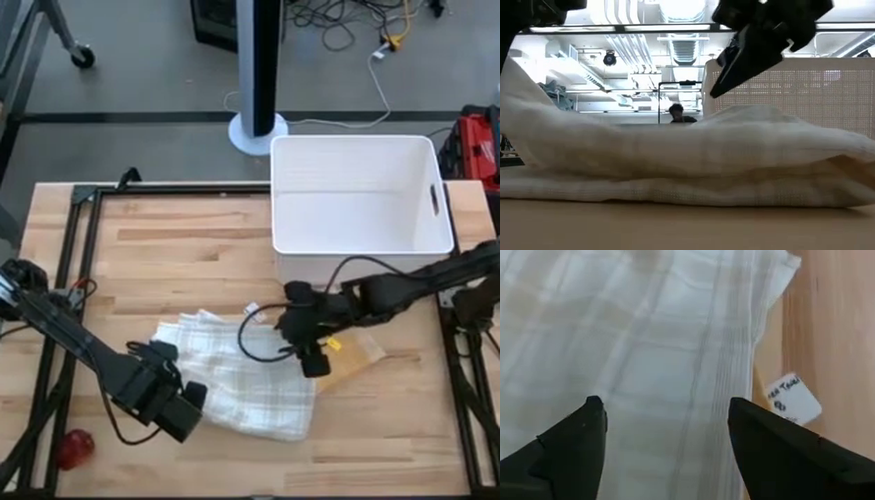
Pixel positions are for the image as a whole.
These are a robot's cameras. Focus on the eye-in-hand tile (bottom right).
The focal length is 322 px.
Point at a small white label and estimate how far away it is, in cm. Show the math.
Location: (794, 399)
Edge pixels: (776, 381), (808, 422)
Apparent size = sqrt((808 - 776)**2 + (422 - 381)**2) = 52 px
Actual size ~ 3.6 cm
Distance = focal length * actual size / apparent size = 322 * 3.6 / 52 = 22.3 cm
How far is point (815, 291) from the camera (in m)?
0.267
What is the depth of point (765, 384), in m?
0.235
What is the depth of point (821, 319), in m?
0.258
